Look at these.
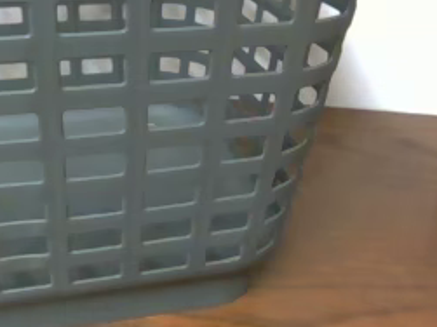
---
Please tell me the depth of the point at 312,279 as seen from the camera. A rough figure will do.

The depth is 374 mm.

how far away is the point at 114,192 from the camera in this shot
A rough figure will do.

Approximately 269 mm.

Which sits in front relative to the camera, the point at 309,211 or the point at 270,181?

Looks like the point at 270,181.

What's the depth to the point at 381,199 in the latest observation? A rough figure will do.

It's about 471 mm away.

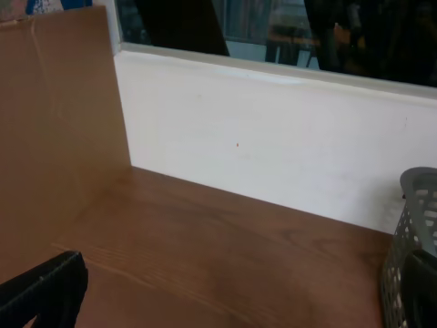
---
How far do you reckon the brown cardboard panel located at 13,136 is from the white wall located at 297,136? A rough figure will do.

Estimated: 594 mm.

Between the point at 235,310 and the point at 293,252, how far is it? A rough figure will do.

Around 205 mm.

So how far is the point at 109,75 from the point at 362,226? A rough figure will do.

Best guess: 777 mm.

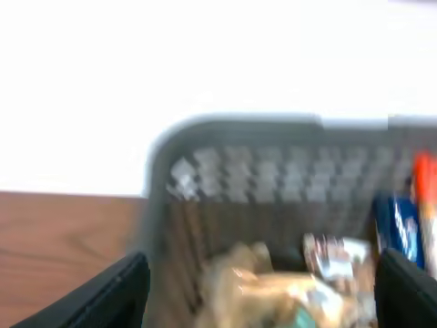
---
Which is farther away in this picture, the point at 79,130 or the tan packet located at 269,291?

The point at 79,130 is deeper.

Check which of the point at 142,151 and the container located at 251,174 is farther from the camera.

The point at 142,151 lies farther out.

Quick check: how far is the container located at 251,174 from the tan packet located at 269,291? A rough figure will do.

Estimated: 138 mm.

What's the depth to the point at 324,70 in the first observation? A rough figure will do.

Roughly 240 mm.

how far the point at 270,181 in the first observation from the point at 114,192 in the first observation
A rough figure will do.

I'd say 75 mm.

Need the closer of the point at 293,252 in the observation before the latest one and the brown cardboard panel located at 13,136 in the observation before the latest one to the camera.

The brown cardboard panel located at 13,136 in the observation before the latest one, it seems.

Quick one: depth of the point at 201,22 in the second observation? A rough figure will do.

Maybe 705 mm.

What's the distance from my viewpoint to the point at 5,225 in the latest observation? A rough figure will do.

That's 535 mm.

